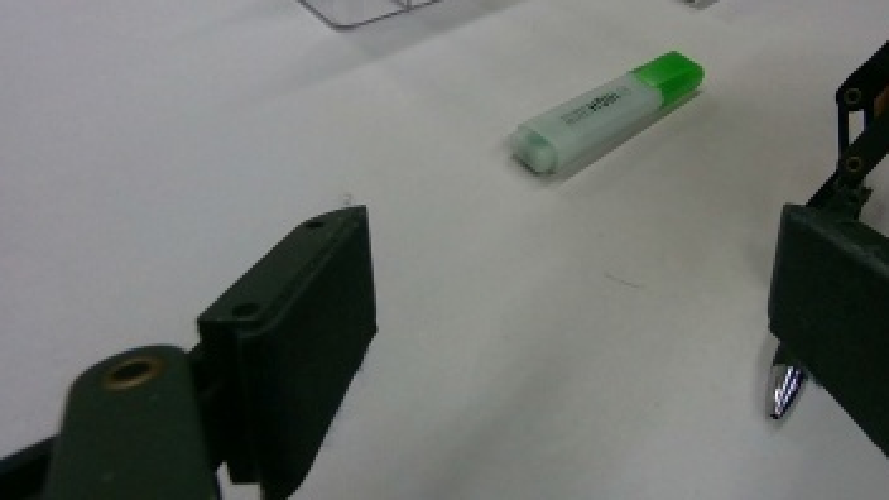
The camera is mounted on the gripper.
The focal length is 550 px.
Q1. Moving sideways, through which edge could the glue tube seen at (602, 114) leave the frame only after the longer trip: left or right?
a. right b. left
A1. b

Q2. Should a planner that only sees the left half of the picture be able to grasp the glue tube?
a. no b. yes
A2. a

